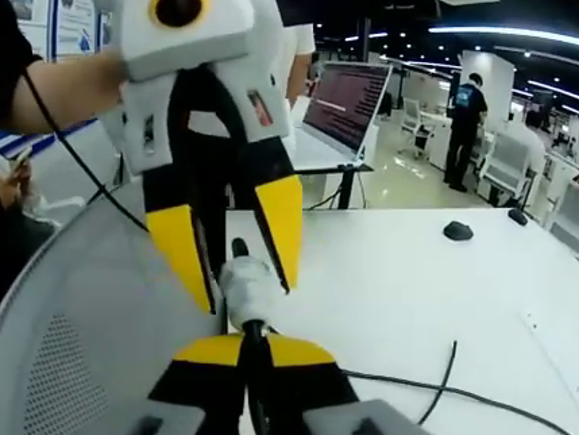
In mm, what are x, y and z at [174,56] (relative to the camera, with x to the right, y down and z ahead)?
(-57, -83, 120)

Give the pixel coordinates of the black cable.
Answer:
(253, 393)

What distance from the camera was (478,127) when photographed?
2741mm

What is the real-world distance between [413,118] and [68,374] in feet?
15.983

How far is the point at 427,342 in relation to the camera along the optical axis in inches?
15.11

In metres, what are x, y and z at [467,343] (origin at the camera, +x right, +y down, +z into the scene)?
(0.304, 0.210, 0.375)

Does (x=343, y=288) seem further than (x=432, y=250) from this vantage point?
No

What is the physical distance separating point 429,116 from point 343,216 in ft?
13.421

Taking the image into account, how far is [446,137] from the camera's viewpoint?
3572 millimetres

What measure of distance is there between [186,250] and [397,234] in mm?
639

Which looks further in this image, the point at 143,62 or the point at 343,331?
the point at 343,331

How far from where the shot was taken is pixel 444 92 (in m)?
4.607

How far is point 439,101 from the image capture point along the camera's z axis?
15.259 ft

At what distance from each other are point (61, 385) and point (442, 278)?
622mm

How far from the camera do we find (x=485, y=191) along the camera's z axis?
2.821 metres

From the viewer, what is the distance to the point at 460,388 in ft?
0.993

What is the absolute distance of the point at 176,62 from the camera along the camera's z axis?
12.5cm

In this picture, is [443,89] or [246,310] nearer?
[246,310]
